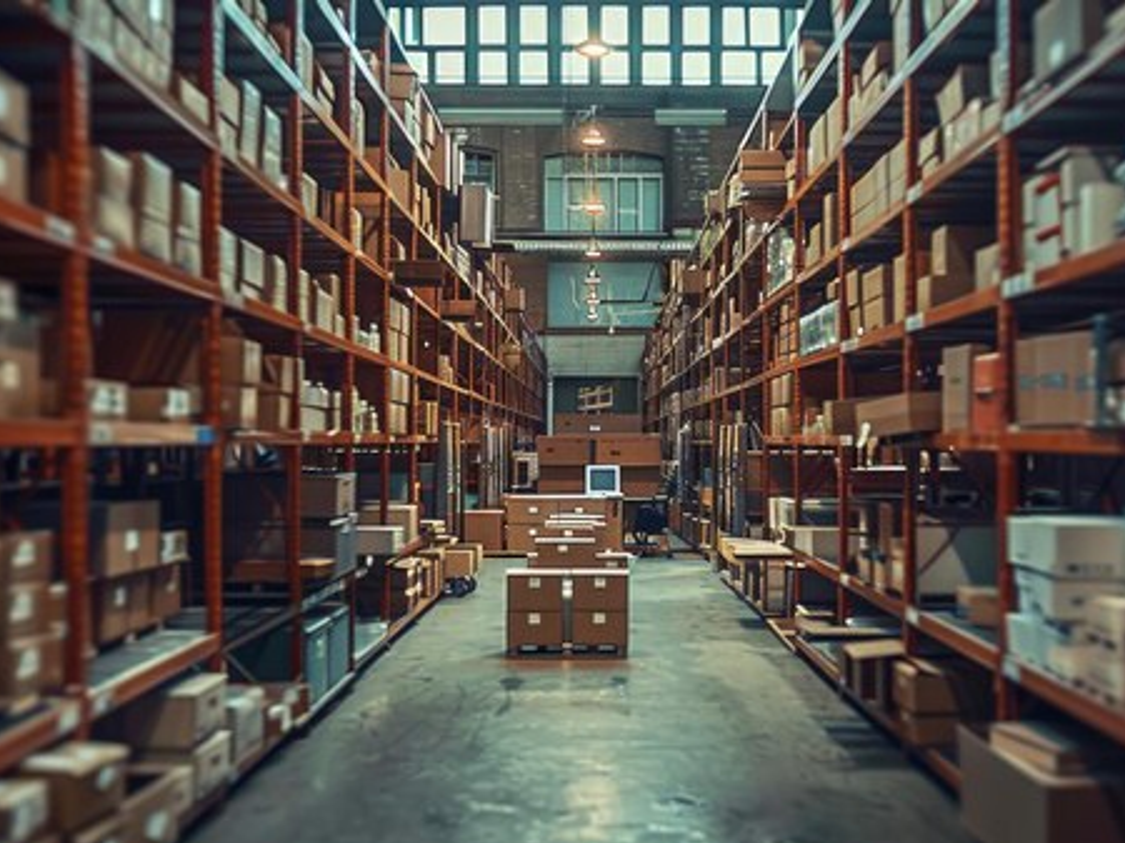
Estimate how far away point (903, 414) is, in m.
4.758
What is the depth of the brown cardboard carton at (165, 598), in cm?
428.5
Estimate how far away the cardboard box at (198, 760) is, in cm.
402.9
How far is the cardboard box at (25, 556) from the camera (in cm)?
309.2
